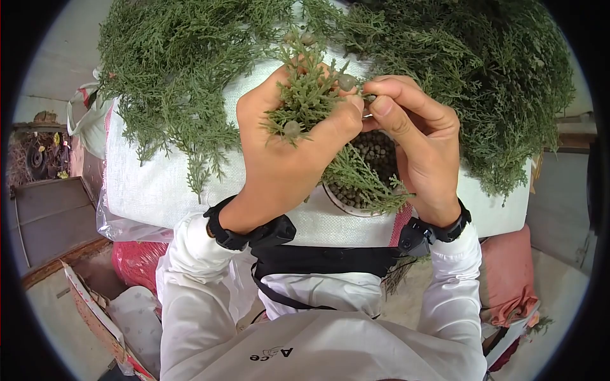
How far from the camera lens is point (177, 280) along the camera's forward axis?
8.63 inches

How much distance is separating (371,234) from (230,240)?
20.0cm

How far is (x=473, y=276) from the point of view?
0.220 m

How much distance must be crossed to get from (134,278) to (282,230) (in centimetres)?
116.1

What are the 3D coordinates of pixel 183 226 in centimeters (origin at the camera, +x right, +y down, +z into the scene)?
(-15.6, 5.2, 21.5)

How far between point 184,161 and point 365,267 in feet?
1.581

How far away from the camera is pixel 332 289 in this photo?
0.403 meters

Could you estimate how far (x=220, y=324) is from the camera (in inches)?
8.34

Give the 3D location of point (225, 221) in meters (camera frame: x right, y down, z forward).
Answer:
(-0.076, 0.034, 0.175)

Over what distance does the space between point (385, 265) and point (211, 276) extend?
452 millimetres

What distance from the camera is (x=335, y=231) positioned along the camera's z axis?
0.910 feet

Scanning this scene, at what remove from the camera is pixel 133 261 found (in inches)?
27.18

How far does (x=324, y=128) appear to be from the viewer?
10.5cm

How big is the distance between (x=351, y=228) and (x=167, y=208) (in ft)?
0.992

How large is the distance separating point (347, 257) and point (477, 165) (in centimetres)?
37.6

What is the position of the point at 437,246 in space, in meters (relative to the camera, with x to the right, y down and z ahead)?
(0.198, 0.089, 0.233)

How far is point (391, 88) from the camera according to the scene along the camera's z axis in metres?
0.108

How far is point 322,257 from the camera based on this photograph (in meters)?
0.471
